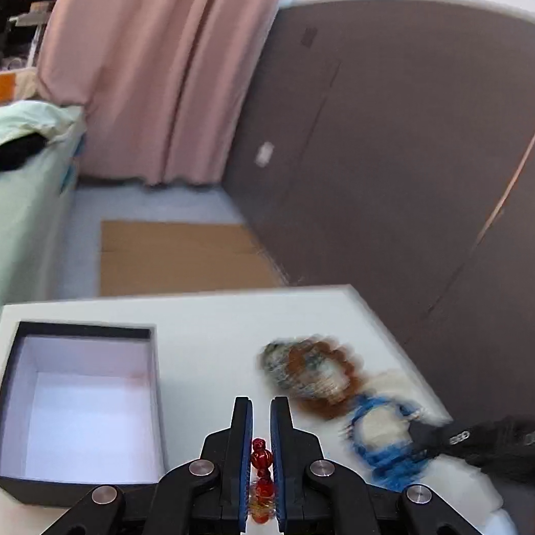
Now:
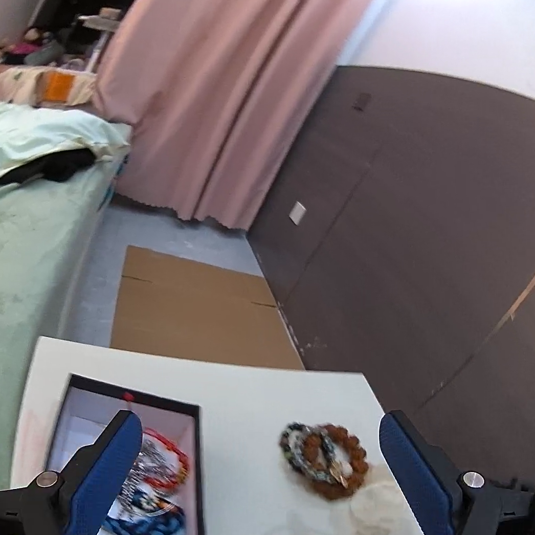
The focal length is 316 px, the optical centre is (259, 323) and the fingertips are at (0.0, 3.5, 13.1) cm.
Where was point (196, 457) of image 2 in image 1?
[154, 380]
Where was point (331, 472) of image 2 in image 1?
[322, 385]
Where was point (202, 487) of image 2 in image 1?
[162, 411]
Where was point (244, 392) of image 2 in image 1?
[216, 318]
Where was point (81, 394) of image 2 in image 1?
[38, 343]
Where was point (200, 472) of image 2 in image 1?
[160, 395]
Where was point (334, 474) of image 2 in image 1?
[326, 386]
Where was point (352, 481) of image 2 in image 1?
[349, 393]
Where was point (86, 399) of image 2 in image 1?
[44, 348]
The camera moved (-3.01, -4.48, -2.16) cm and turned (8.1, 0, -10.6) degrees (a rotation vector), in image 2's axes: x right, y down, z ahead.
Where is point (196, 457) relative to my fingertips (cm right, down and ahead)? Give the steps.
In image 1: (154, 380)
Lens distortion: noticeable, but triangulation still works here
Without the rotation = (154, 380) rotated by (-8.1, 0, 10.6) degrees = (137, 406)
Shift in x = 137 − 196 = -59 px
Pixels from centre = 137 − 259 = -122 px
Depth = (focal length × move right − pixels from centre × move ahead) ÷ shift = (316 × (-3.01) − (-122) × (-2.16)) ÷ (-59) = (-951.16 − 263.52) ÷ (-59) = -1214.68 ÷ (-59) = 20.6 cm
Right of the camera ≈ -4.4 cm
Down from the camera ≈ 9.4 cm
From the fingertips = (right, down, depth) − fingertips = (-4.4, 9.4, 20.6) − (0.0, 3.5, 13.1) = (-4.4, 5.9, 7.5) cm
Would the fingertips close on that exact spot? no
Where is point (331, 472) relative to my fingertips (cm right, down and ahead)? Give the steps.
In image 1: (322, 385)
Lens distortion: too large to triangulate
Estimated depth ≈ 27.0 cm
Right of the camera ≈ 6.9 cm
Down from the camera ≈ 14.0 cm
From the fingertips = (right, down, depth) − fingertips = (6.9, 14.0, 27.0) − (0.0, 3.5, 13.1) = (6.9, 10.5, 13.9) cm
Would the fingertips close on that exact spot? no
